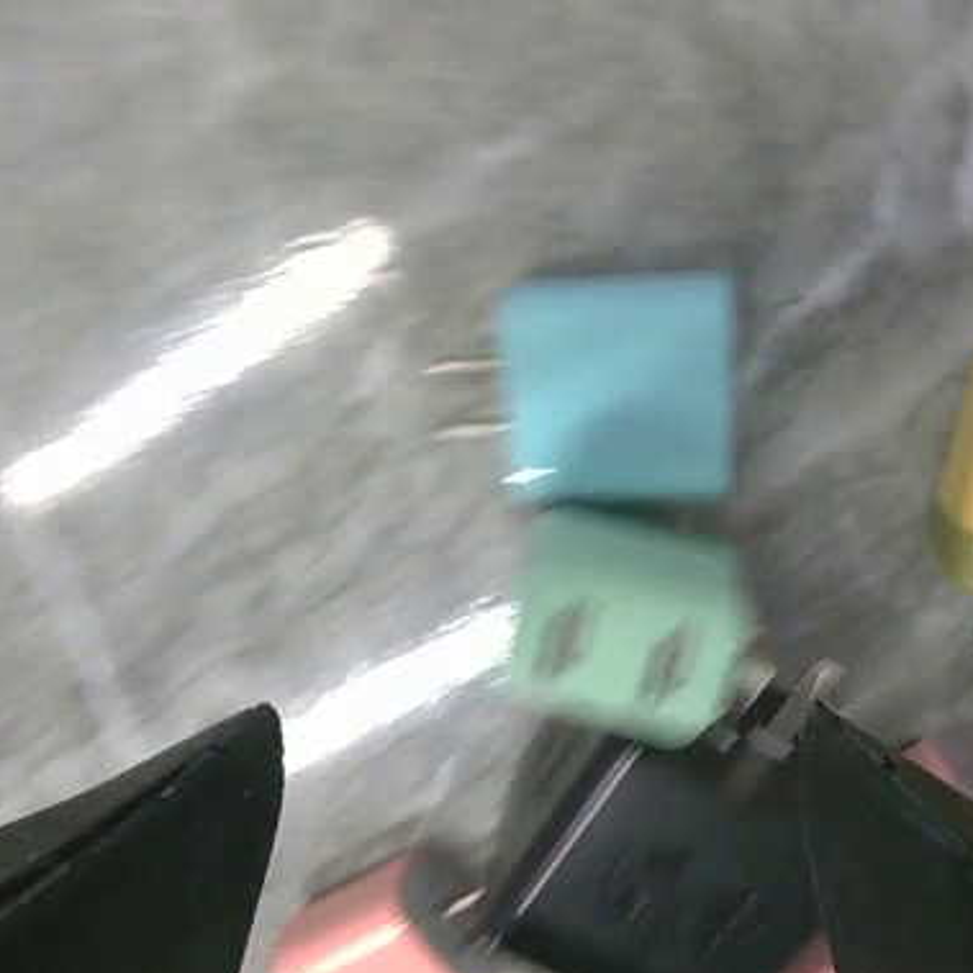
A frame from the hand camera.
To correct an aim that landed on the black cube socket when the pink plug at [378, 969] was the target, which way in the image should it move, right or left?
Left.
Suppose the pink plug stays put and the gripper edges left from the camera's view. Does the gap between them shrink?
Yes.
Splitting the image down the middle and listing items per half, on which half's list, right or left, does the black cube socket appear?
Right.
